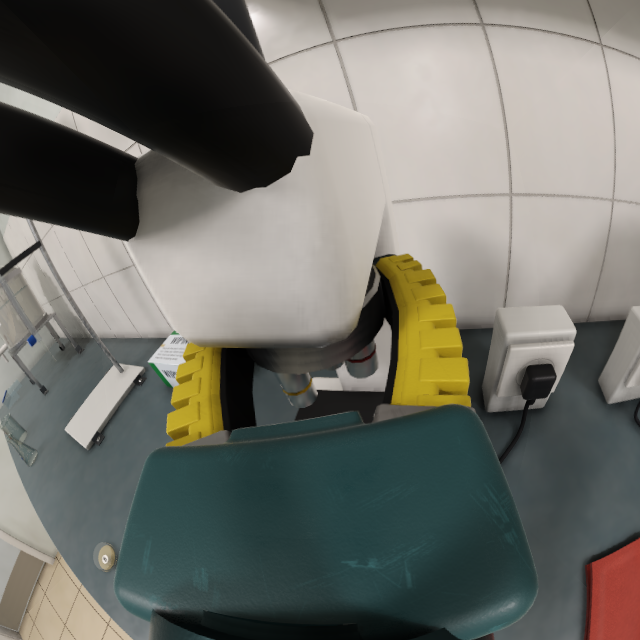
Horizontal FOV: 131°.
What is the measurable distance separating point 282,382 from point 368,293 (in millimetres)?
60

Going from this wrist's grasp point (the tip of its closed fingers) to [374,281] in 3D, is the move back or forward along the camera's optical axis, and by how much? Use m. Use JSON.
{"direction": "back", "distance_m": 0.033}

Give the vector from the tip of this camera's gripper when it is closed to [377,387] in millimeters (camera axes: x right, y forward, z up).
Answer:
(58, 114, -73)

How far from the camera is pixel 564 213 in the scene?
0.28 metres

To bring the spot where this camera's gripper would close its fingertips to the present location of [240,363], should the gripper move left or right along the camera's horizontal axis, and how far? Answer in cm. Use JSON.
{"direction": "left", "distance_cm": 3.0}

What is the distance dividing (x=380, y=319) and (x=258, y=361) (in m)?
0.05

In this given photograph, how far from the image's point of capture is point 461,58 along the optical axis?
207mm

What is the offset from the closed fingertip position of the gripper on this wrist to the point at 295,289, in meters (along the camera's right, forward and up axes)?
(-0.001, -0.079, -0.002)

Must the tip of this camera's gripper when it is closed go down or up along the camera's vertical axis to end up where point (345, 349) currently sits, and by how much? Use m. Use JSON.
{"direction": "down", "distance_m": 0.020}

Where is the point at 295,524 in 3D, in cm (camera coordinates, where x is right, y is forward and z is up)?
(-0.4, 3.6, -3.3)

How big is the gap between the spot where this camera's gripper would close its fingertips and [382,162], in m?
0.11

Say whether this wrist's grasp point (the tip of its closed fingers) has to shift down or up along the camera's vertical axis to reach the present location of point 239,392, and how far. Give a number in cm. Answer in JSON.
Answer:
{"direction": "down", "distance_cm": 3.6}

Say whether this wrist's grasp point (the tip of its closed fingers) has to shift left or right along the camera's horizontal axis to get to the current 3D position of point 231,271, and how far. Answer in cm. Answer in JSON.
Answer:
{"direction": "left", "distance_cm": 1.7}

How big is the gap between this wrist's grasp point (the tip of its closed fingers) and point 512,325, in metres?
0.23

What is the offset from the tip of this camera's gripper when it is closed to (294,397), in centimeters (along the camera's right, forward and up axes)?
(-0.9, -0.5, -4.8)

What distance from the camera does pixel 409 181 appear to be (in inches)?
13.43

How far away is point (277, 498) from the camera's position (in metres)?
0.04

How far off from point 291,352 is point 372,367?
0.156ft

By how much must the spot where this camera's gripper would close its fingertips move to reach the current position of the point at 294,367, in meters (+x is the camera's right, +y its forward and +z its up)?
(-0.005, -0.038, -0.026)

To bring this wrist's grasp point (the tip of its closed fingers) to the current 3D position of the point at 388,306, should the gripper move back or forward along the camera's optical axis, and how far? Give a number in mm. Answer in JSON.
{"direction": "back", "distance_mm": 27}
